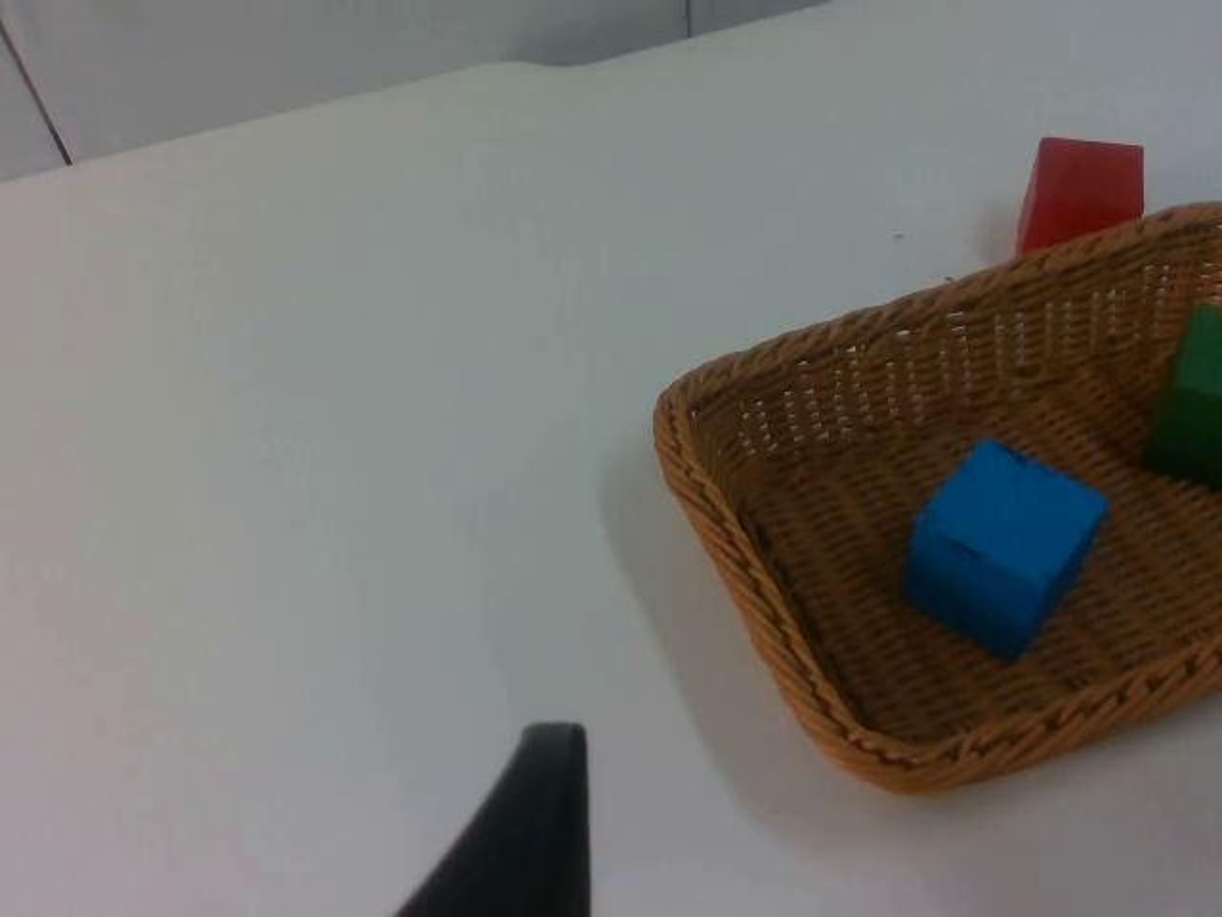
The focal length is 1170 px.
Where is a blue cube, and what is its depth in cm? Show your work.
Position in the image: (1003, 535)
Edges: (956, 630), (1039, 464)
Span in the image = √((1039 - 956)² + (630 - 464)²) = 186 px
True span ≈ 6.8 cm
Distance from the camera = focal length · true span / span in the image = 1170 · 6.8 / 186 = 42.8 cm
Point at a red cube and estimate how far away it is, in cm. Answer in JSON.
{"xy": [1083, 190], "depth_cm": 55.1}
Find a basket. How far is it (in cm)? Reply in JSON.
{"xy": [808, 444], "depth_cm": 49.6}
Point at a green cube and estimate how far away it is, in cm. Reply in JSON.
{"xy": [1186, 434], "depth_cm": 46.7}
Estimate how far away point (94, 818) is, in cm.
43.0
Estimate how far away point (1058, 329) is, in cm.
50.9
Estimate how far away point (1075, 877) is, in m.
0.394
